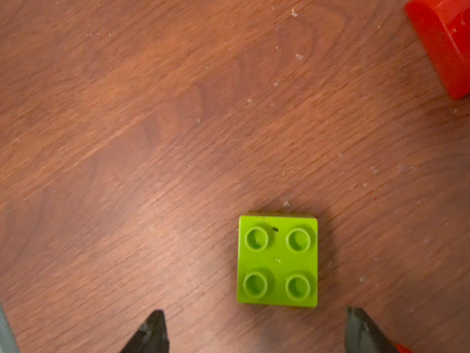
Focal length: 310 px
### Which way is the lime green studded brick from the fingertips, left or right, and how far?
0.007 m to the right

